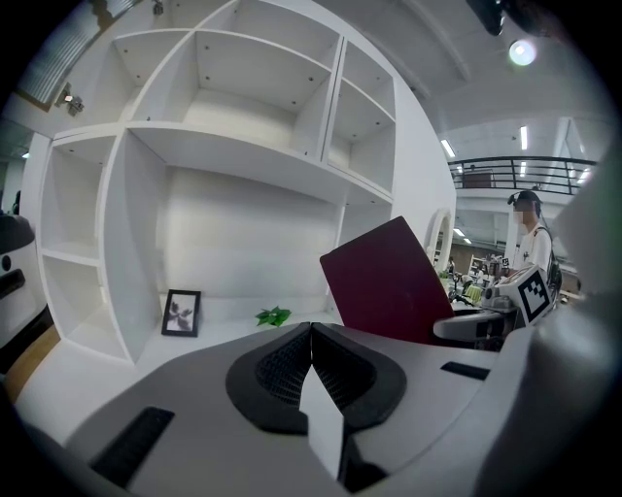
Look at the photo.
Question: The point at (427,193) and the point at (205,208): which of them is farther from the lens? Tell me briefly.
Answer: Probably the point at (427,193).

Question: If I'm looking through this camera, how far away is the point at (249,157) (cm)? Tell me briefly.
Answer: Its depth is about 28.5 centimeters.

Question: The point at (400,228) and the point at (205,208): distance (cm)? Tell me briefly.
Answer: Straight line: 53.9 centimeters.

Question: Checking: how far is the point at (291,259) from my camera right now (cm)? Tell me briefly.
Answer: Estimated at 59.7 centimeters.

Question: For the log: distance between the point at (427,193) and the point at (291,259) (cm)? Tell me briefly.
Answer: The distance is about 122.4 centimeters.

